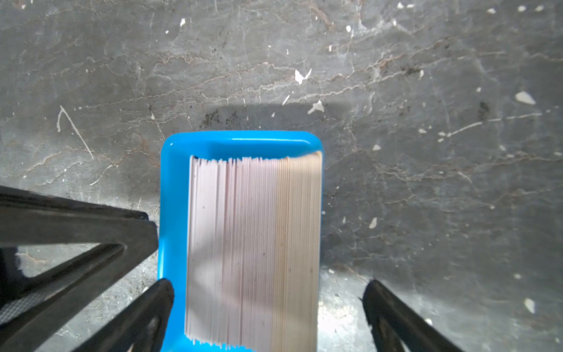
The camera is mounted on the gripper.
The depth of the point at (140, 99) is 17.6 cm.
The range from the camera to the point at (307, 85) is 13.9 cm.
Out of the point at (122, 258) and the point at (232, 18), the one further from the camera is the point at (232, 18).
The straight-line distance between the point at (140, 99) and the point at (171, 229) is 12.8 cm.
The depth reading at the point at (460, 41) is 11.7 cm.
